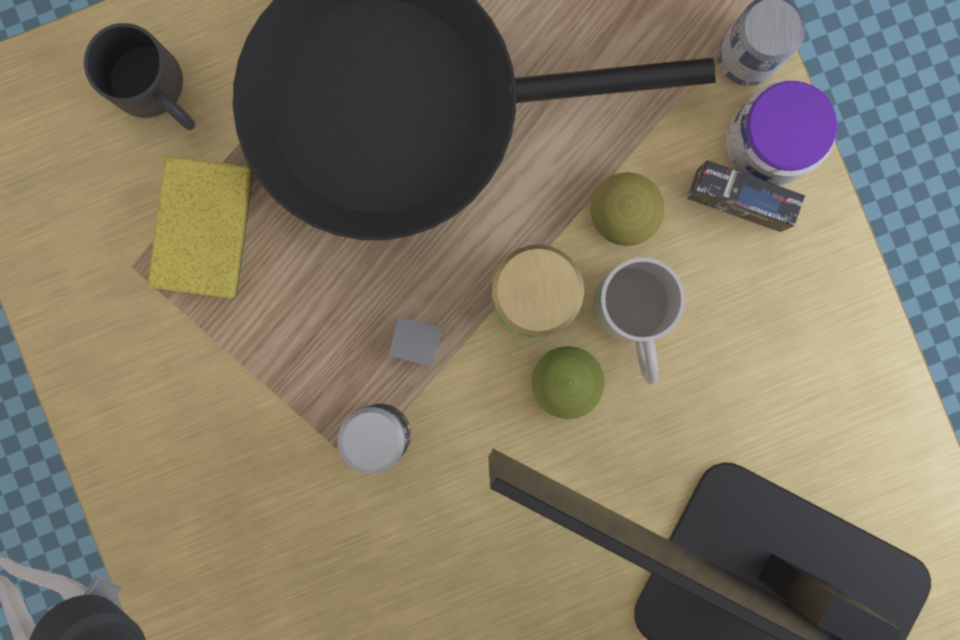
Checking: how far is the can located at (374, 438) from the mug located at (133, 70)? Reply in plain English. As the crow flies, the can located at (374, 438) to the mug located at (133, 70) is 1.3 feet.
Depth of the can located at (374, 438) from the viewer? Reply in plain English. From the lens, the can located at (374, 438) is about 4.6 feet away.
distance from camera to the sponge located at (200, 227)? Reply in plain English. Along the camera's viewing axis, the sponge located at (200, 227) is 4.9 feet out.
